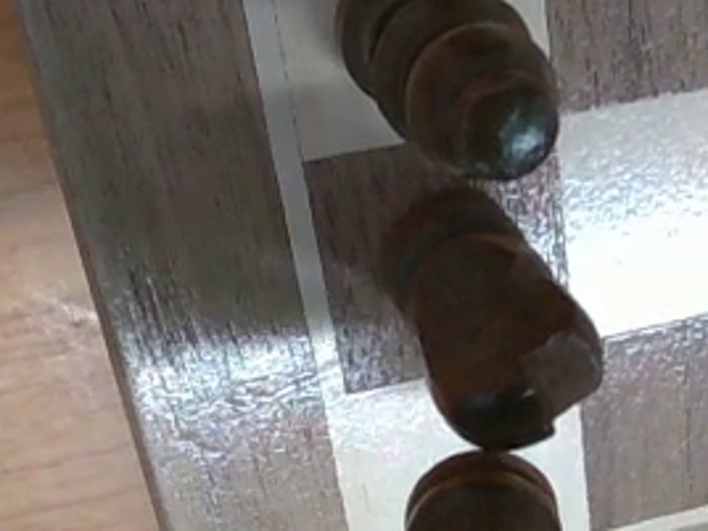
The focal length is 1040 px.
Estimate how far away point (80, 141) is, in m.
0.111
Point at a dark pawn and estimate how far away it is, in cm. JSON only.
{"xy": [511, 344], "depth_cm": 9.3}
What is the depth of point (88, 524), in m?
0.154
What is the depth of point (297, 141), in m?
0.116
